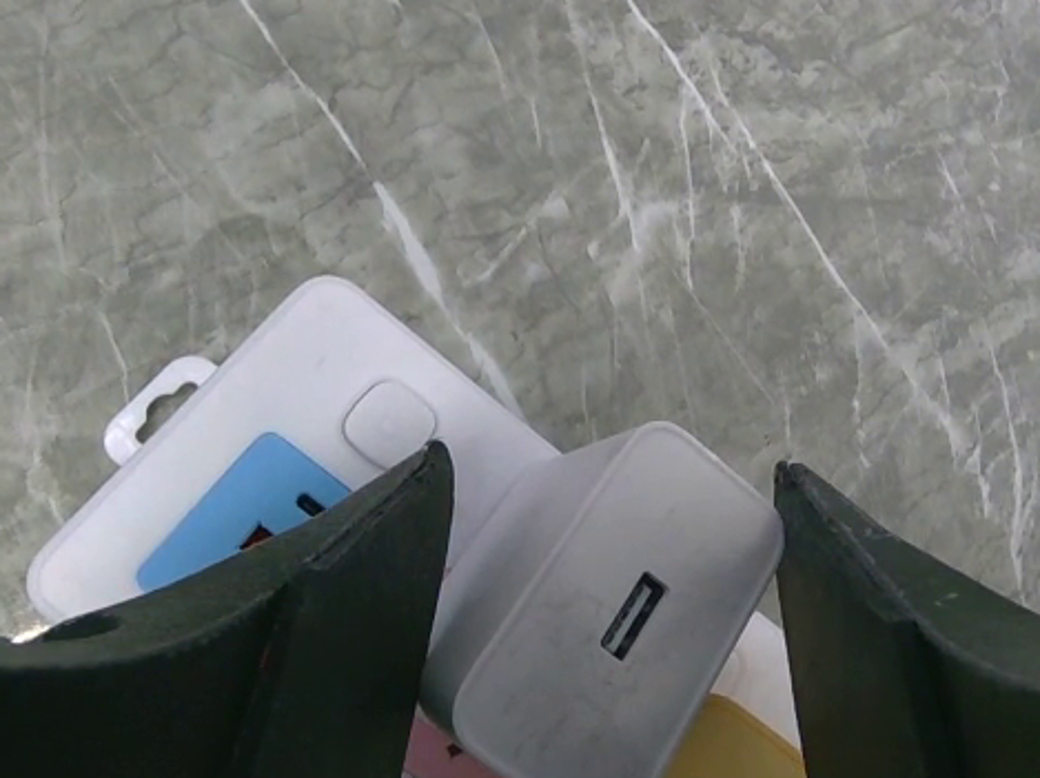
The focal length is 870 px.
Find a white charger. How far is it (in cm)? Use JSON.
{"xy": [608, 588], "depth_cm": 12.6}
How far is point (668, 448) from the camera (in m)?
0.133
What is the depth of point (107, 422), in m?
0.176
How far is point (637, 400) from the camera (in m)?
0.226
